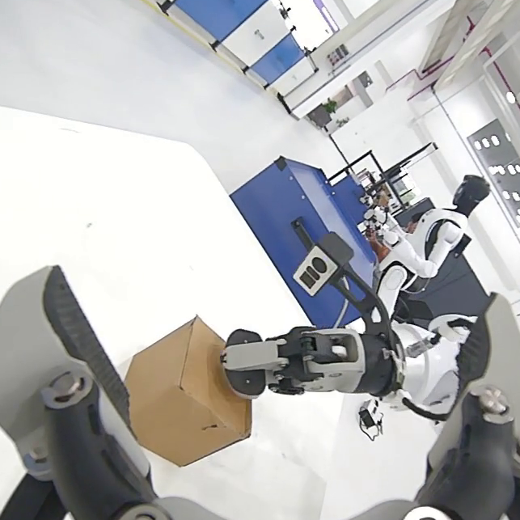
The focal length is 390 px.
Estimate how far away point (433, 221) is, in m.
2.487
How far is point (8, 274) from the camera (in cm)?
30.1
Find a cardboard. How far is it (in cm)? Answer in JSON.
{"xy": [184, 410], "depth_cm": 29.7}
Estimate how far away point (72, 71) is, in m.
1.871
